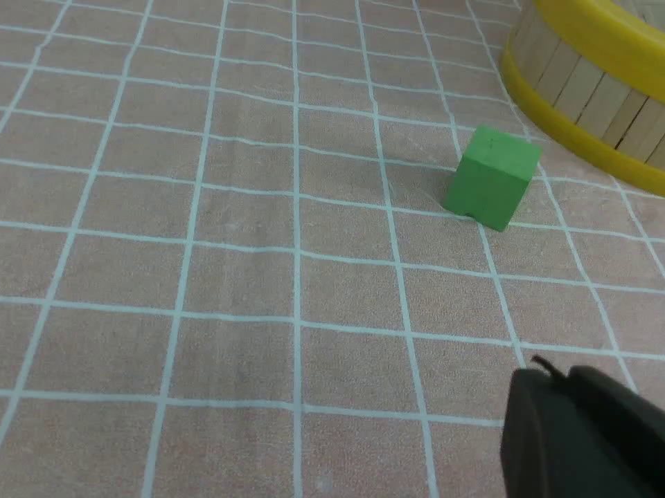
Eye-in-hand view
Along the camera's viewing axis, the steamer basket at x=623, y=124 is 0.368 metres out.
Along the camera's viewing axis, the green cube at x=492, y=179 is 0.310 metres out.
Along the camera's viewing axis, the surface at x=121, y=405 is 0.214 metres out.
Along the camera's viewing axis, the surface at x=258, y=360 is 0.239 metres out.
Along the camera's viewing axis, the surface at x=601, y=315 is 0.297 metres out.
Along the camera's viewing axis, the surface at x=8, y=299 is 0.233 metres out.
